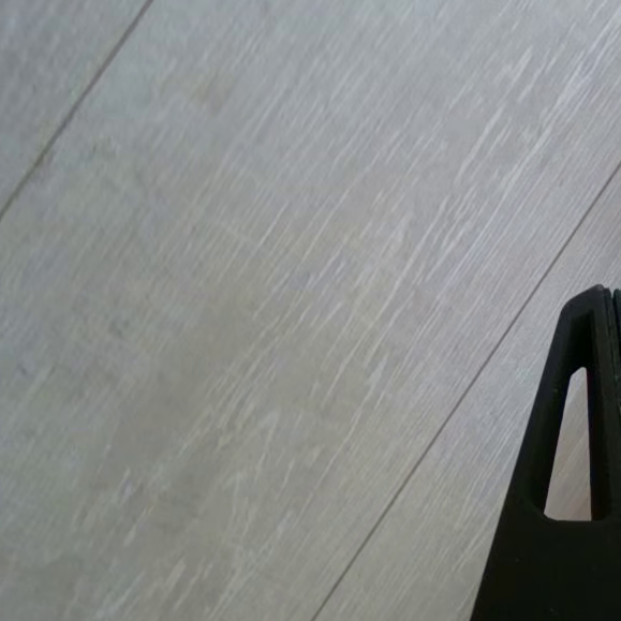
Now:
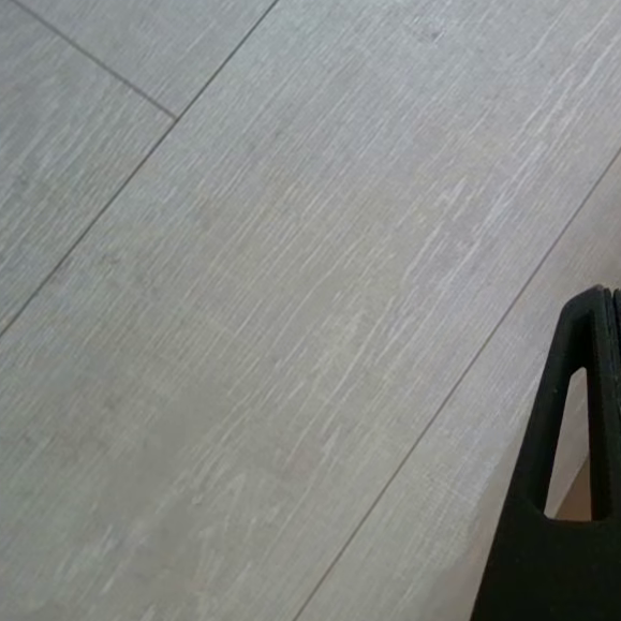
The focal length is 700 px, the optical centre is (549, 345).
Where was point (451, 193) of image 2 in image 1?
[514, 68]
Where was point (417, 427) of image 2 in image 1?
[478, 355]
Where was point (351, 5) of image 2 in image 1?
out of view
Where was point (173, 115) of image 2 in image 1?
out of view
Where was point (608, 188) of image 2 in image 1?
out of view
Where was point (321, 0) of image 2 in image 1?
out of view
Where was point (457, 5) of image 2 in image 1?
out of view
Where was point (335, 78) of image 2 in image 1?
out of view
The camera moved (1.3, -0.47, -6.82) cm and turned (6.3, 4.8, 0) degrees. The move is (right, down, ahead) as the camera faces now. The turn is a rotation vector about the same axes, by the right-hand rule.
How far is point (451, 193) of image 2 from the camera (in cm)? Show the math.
Match in image 1: (514, 68)
Lens distortion: small
With the camera's turn undone = (514, 68) rotated by (-6.3, -4.8, 0) degrees = (457, 152)
Parallax in y = 152 - 193 = -41 px
Pixels from centre = 152 - 345 = -193 px
Depth = (focal length · move down - pixels from centre · move ahead) / parallax = (700 · (-0.47) - (-193) · (-6.82)) / (-41) = (-329 - 1316.26) / (-41) = -1645.26 / (-41) = 40.1 cm
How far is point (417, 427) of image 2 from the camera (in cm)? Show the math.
Match in image 1: (478, 355)
Lens distortion: small
With the camera's turn undone = (478, 355) rotated by (-6.3, -4.8, 0) degrees = (417, 433)
Parallax in y = 433 - 427 = 6 px, too small to triangulate
Estimated depth ≈ 39.6 cm
